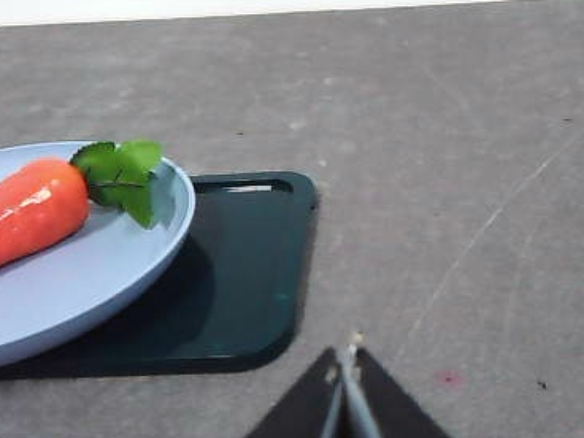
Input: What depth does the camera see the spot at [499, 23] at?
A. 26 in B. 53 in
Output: A
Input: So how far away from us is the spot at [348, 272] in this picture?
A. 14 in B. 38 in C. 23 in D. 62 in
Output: A
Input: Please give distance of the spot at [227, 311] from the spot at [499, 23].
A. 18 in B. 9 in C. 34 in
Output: A
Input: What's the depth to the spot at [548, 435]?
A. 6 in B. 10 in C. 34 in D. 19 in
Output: B
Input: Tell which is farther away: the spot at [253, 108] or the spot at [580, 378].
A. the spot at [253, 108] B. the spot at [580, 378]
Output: A
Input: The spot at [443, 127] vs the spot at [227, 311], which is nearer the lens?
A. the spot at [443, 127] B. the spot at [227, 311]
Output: B
